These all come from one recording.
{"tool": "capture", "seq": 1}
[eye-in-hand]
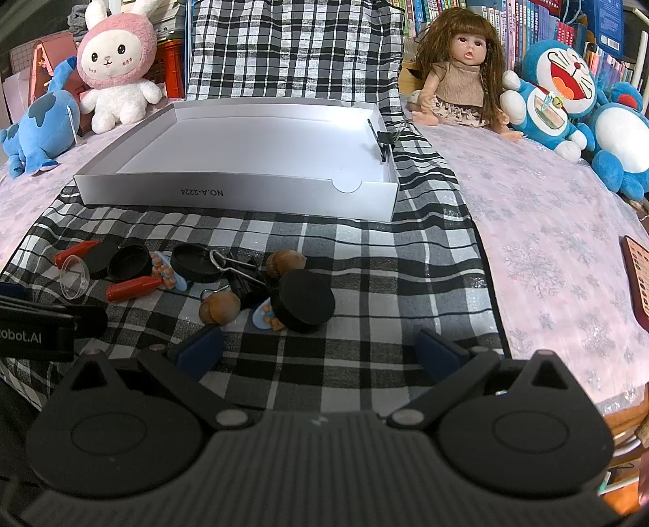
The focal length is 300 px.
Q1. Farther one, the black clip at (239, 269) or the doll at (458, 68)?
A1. doll

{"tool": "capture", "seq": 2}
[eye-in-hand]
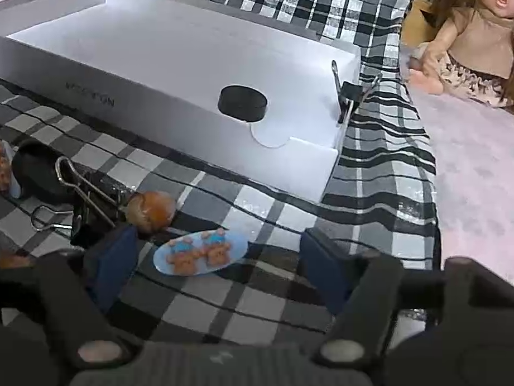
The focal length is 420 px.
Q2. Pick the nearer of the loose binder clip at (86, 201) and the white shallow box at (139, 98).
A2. loose binder clip

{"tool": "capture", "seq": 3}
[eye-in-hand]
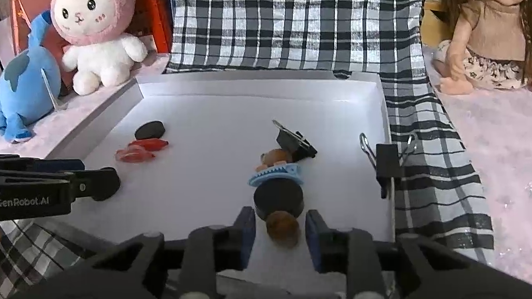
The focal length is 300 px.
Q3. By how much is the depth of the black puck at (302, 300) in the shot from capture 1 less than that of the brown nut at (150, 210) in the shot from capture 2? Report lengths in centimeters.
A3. 2.3

